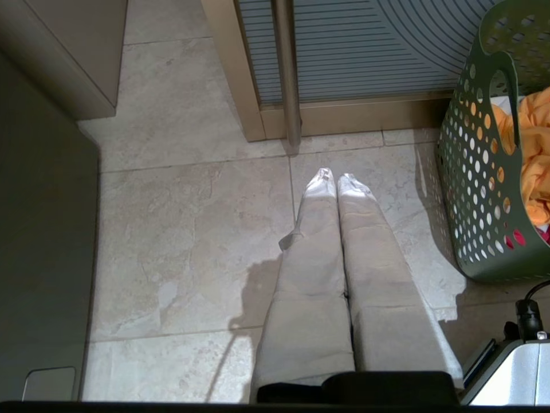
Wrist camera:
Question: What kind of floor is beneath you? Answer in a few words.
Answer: A beige stone-look tile floor

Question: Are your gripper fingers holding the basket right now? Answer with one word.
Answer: No

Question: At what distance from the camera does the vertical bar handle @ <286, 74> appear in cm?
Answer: 52.8 cm

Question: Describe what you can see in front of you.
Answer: Two long beige gripper fingers with whitish tips extend over a beige tiled floor. On the right is a green basket with holes in its side, holding orange fabric, and at the top is a framed panel with thin lines and a vertical bar. A dark, smooth surface runs along the left side.

